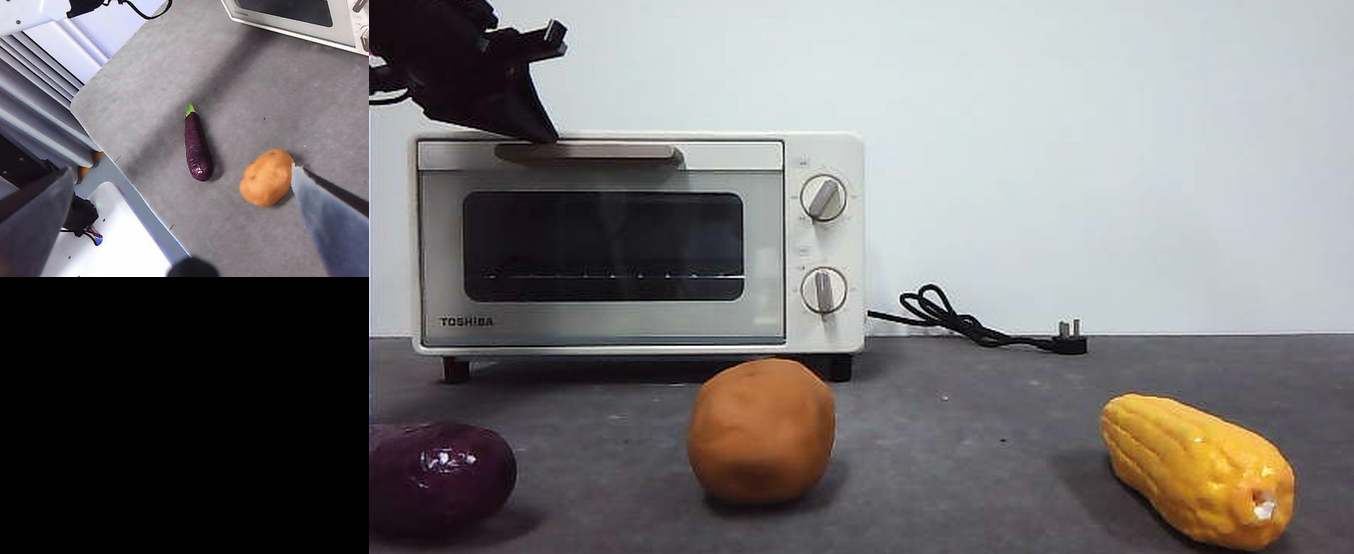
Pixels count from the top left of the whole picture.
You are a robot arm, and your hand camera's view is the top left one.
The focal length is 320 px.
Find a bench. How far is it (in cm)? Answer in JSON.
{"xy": [310, 107], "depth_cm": 53.8}
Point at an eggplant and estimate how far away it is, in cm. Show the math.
Location: (196, 144)
Opposite edges: (184, 146), (207, 139)
Size in pixels = sqrt((207 - 184)^2 + (146 - 139)^2) = 24 px
Actual size ≈ 4.4 cm
Depth = focal length * actual size / size in pixels = 320 * 4.4 / 24 = 58.7 cm
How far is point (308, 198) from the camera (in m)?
0.105
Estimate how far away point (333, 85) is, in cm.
54.0
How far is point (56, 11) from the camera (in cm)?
42.0
